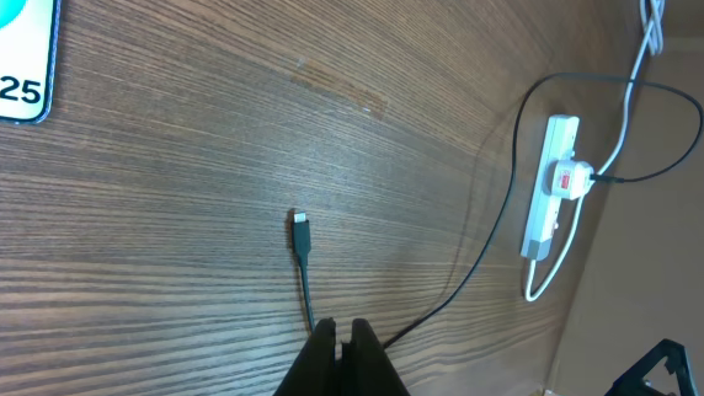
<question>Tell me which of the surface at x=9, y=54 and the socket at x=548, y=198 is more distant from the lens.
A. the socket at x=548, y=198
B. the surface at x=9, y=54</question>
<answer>A.</answer>
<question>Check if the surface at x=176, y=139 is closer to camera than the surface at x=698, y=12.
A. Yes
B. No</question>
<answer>A.</answer>
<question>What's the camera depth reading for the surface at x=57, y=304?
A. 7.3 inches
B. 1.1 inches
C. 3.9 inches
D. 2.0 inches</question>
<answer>A.</answer>
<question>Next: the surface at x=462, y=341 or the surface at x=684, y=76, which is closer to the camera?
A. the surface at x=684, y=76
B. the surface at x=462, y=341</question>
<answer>B.</answer>
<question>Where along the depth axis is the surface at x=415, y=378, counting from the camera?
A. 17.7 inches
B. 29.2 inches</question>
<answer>A.</answer>
